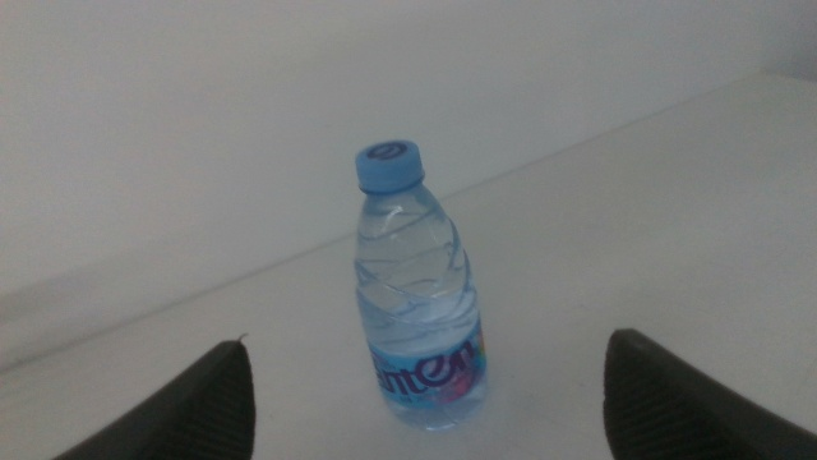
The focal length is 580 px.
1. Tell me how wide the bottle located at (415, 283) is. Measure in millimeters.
59
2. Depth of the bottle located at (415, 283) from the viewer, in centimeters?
27.6
